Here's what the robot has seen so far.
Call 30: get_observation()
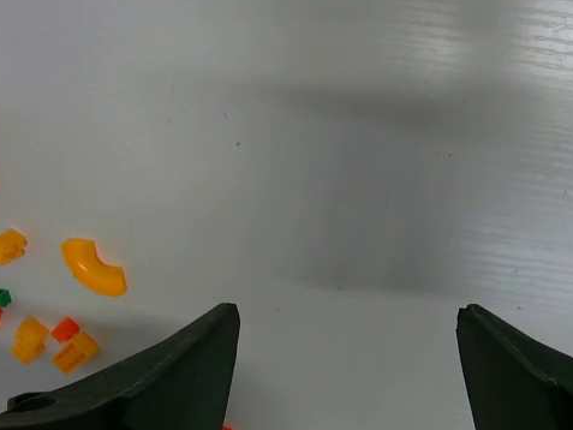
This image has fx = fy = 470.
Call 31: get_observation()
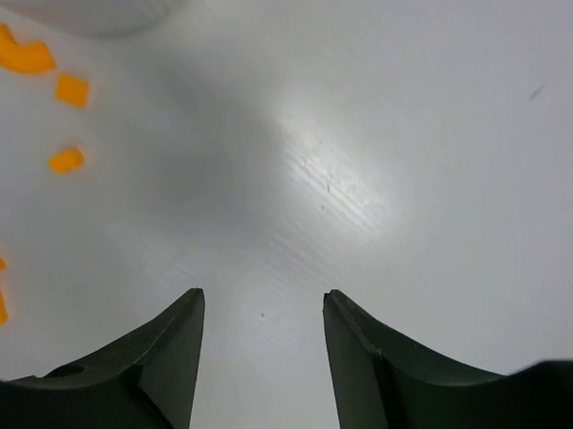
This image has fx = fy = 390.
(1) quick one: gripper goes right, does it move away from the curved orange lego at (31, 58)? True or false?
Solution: true
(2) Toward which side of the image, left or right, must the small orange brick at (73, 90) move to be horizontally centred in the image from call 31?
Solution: right
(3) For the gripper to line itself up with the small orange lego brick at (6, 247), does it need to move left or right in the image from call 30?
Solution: left
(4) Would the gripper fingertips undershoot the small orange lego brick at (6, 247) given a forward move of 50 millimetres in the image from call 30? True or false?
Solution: true
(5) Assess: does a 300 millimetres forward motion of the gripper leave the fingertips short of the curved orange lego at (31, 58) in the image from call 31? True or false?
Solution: false
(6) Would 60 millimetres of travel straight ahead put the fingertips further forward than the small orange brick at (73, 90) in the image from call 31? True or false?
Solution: false
